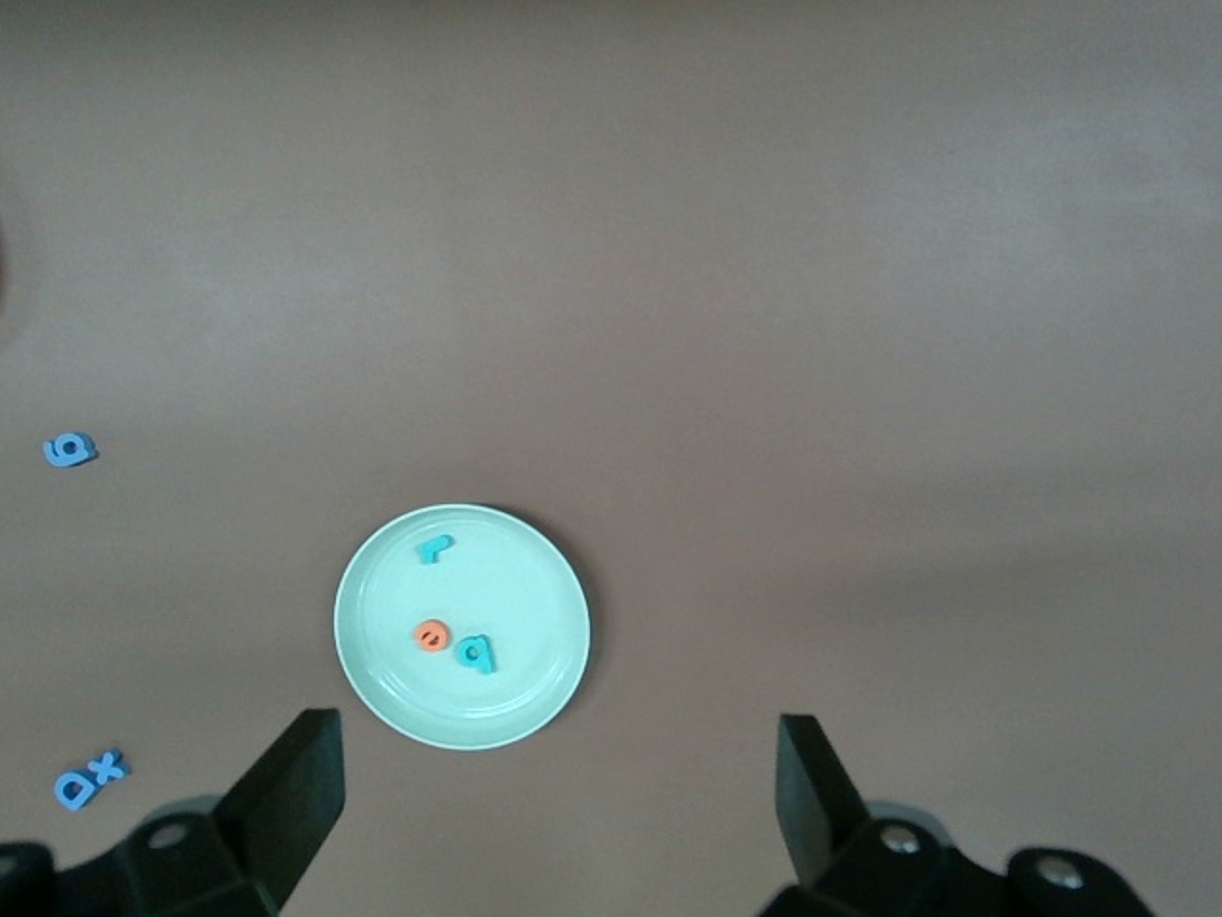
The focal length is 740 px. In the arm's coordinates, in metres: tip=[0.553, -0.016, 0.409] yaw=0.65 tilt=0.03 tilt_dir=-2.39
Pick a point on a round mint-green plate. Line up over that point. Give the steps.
Round mint-green plate: pixel (527, 688)
Where the gripper would land: (613, 475)
Gap right in the picture: about -0.071 m
Gap up in the picture: about -0.170 m
Picture right, in the arm's axes = (cos(yaw), sin(yaw)) = (cos(0.65), sin(0.65)) = (0.796, 0.605)
Picture up, in the arm's axes = (-sin(yaw), cos(yaw)) = (-0.605, 0.796)
Move = gap right * picture right + gap up * picture up = -0.071 * (0.796, 0.605) + (-0.170) * (-0.605, 0.796) = (0.046, -0.178) m
New position = tip + move = (0.553, -0.016) + (0.046, -0.178) = (0.599, -0.194) m
Length of the move = sqrt(0.046^2 + (-0.178)^2) = 0.184 m
Lined up before moving (within 0.02 m)? 0.184 >= 0.02, so no
